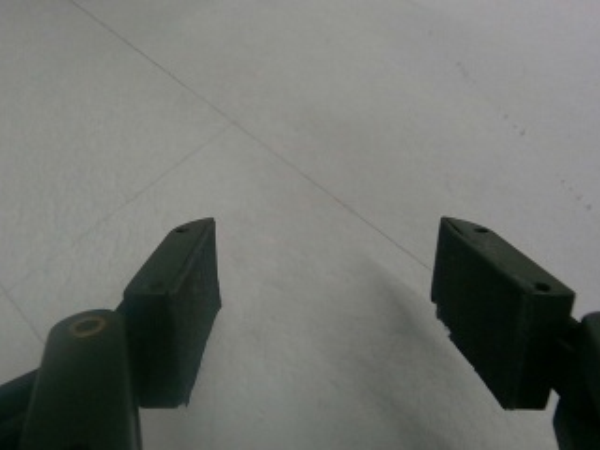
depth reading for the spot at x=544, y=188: 14.5 cm
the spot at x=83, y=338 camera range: 6.1 cm
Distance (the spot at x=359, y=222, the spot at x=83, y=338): 9.4 cm
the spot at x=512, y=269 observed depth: 6.8 cm
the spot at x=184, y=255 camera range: 7.8 cm
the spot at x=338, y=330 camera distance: 11.8 cm
